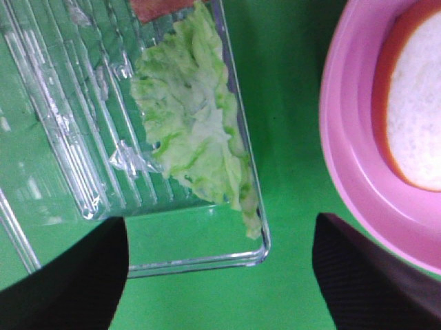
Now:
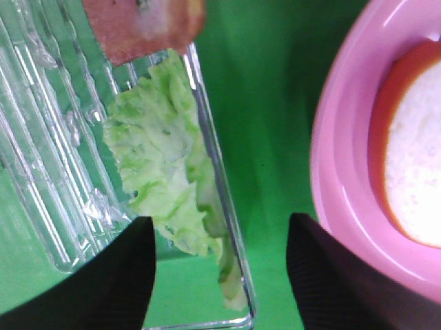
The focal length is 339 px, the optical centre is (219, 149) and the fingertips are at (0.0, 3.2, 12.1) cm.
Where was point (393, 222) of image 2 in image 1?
[392, 166]
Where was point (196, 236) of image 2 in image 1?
[212, 184]
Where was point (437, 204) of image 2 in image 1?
[433, 148]
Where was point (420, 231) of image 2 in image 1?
[418, 175]
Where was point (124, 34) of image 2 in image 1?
out of view
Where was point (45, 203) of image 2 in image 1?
[75, 155]
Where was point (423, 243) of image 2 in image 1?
[420, 186]
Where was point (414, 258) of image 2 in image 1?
[413, 204]
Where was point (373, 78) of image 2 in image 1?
[378, 32]
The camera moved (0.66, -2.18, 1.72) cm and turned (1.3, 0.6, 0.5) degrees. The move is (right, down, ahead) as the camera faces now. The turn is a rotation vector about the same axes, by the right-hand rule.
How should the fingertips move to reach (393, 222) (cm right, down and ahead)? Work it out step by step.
Same point in image 1: (392, 166)
Lens distortion: small
Without the rotation = (392, 166) rotated by (-1.3, -0.6, -0.5) degrees = (388, 172)
Parallax in y = 172 − 222 = -50 px
Pixels from centre = 172 − 149 = 23 px
Depth = (focal length × move down − pixels from centre × move ahead) ÷ parallax = (339 × (-2.18) − 23 × 1.72) ÷ (-50) = (-739.02 − 39.56) ÷ (-50) = -778.58 ÷ (-50) = 15.6 cm
Right of the camera = (x − centre x) × depth ÷ focal length = (393 − 219) × 15.6 ÷ 339 = 8.0 cm
Down from the camera = (y − centre y) × depth ÷ focal length = (222 − 149) × 15.6 ÷ 339 = 3.4 cm
From the fingertips = (right, down, depth) − fingertips = (8.0, 3.4, 15.6) − (0.0, 3.2, 12.1) = (8.0, 0.2, 3.5) cm
If I closed now, would that point be between the fingertips? no
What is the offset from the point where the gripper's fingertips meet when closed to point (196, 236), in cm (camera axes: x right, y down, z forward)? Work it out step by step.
Same point in image 1: (212, 184)
Lens distortion: small
Without the rotation = (212, 184) rotated by (-1.3, -0.6, -0.5) degrees = (209, 192)
Parallax in y = 192 − 236 = -44 px
Pixels from centre = 192 − 149 = 43 px
Depth = (focal length × move down − pixels from centre × move ahead) ÷ parallax = (339 × (-2.18) − 43 × 1.72) ÷ (-44) = (-739.02 − 73.96) ÷ (-44) = -812.98 ÷ (-44) = 18.5 cm
Right of the camera = (x − centre x) × depth ÷ focal length = (196 − 219) × 18.5 ÷ 339 = -1.3 cm
Down from the camera = (y − centre y) × depth ÷ focal length = (236 − 149) × 18.5 ÷ 339 = 4.7 cm
From the fingertips = (right, down, depth) − fingertips = (-1.3, 4.7, 18.5) − (0.0, 3.2, 12.1) = (-1.3, 1.5, 6.4) cm
If I closed now, would that point be between the fingertips? no
